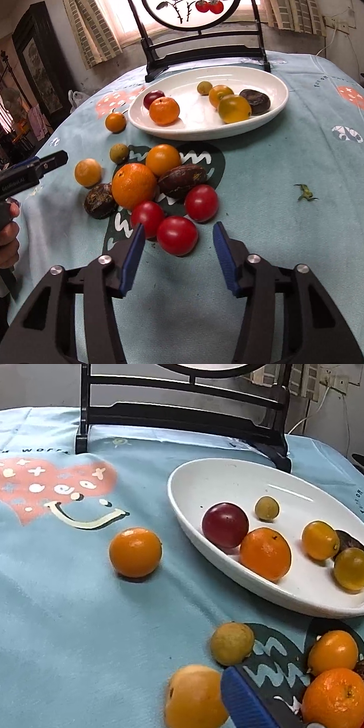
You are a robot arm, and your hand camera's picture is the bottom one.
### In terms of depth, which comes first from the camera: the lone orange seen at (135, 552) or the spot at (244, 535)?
The lone orange seen at (135, 552).

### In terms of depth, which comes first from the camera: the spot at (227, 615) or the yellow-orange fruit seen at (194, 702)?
The yellow-orange fruit seen at (194, 702).

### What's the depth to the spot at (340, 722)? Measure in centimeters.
13.9 cm.

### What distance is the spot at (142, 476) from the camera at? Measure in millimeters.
356 mm.

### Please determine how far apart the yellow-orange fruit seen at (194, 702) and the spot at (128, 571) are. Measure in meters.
0.112 m.

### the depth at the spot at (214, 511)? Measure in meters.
0.254 m.

